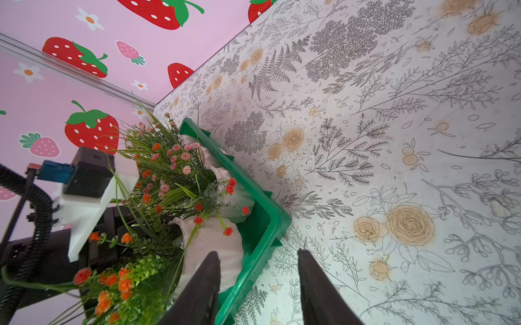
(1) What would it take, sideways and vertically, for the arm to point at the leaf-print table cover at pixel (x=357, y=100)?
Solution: 13.9 cm right / 4.2 cm up.
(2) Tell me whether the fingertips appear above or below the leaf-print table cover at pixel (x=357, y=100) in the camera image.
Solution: Below.
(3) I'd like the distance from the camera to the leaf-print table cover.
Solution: 25.8 cm.
